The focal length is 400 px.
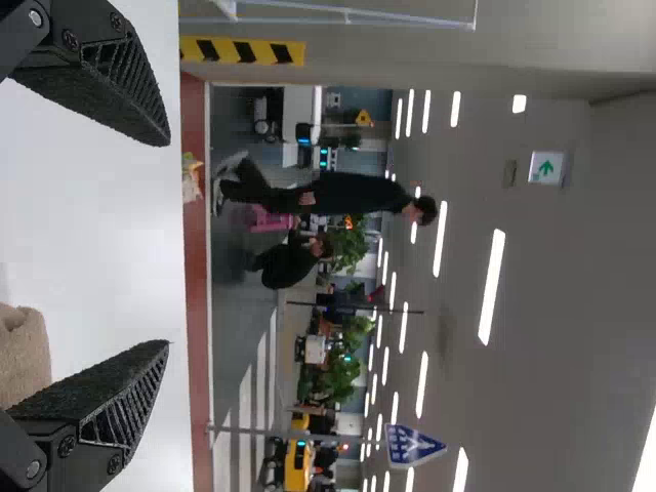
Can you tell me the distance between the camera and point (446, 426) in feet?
18.891

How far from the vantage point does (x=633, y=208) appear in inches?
90.21

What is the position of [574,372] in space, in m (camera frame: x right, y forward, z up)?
(1.728, 2.786, -0.913)

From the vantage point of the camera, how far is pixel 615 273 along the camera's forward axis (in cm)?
242.1

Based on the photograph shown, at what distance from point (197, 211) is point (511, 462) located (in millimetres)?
3547

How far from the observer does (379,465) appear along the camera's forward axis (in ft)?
29.821

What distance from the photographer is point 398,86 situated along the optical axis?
8.749ft

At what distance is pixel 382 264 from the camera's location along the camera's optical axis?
10898 mm

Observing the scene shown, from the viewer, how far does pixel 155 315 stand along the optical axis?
21.17 inches

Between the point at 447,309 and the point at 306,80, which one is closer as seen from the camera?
the point at 306,80

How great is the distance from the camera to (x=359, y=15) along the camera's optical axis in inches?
76.11

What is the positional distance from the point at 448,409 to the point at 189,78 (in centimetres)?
538.6

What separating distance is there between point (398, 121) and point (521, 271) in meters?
7.038

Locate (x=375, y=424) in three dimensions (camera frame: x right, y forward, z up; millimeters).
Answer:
(1350, 11197, -5110)

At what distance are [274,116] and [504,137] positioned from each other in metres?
2.554

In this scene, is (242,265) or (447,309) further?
(447,309)

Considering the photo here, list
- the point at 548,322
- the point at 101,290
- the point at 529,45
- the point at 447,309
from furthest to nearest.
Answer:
the point at 447,309
the point at 548,322
the point at 529,45
the point at 101,290

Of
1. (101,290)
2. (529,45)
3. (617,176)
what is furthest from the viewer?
(617,176)

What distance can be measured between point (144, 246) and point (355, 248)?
9281 millimetres

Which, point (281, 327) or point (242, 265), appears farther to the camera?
point (281, 327)

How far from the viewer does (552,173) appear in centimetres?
297.8

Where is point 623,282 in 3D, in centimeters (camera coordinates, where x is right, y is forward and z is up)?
(174.6, 234.7, -23.8)

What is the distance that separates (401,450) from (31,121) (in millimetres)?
3578
